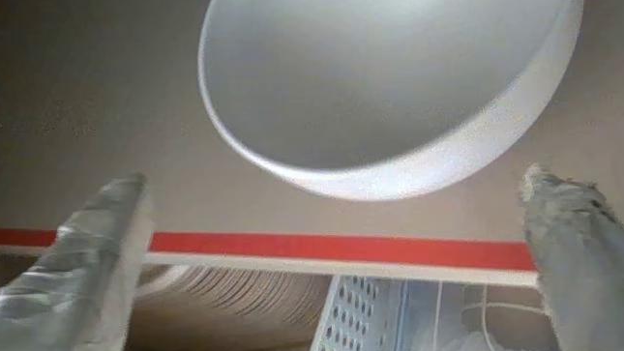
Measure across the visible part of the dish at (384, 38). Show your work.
Real size ≈ 11.6 cm
Edges: (200, 38), (577, 38)
Apparent size = 577 - 200 = 377 px
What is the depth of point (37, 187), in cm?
32.6
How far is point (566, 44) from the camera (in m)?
0.157
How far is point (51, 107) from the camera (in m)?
0.342
